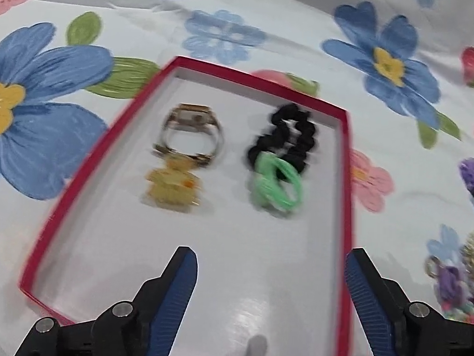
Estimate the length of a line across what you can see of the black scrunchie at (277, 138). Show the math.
Physical size ≈ 4.4 cm
Opposite edges: (268, 132), (306, 158)
Size in the image = √((306 − 268)² + (158 − 132)²) = 46 px
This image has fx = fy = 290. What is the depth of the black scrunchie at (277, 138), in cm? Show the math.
Depth = focal length × physical size / size in the image = 290 × 4.4 / 46 = 27.7 cm
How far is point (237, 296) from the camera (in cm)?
18.9
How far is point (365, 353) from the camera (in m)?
0.184
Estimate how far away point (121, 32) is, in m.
0.294
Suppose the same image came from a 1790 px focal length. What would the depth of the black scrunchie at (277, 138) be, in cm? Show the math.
Depth = focal length × physical size / size in the image = 1790 × 4.4 / 46 = 171.2 cm
